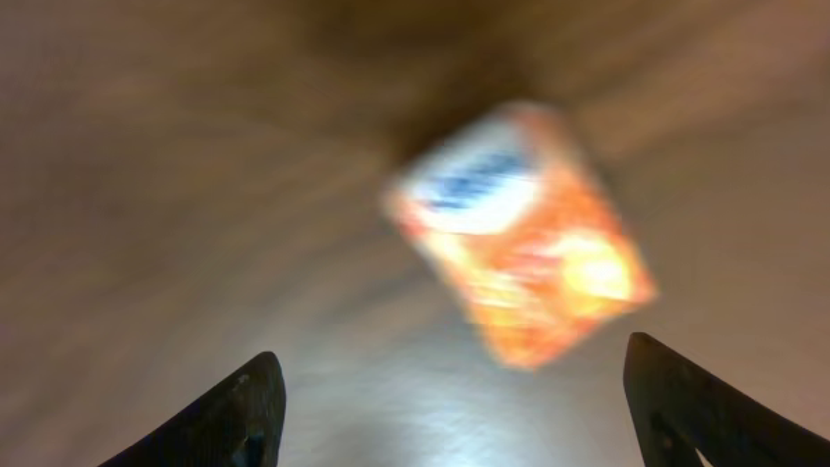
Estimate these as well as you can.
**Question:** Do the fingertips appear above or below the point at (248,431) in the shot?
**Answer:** above

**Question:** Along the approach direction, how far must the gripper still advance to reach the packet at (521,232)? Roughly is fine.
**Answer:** 5 cm

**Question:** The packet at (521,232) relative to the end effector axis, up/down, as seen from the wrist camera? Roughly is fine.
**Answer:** up by 1 cm

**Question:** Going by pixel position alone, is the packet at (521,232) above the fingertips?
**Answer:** yes

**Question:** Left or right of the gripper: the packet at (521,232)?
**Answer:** right

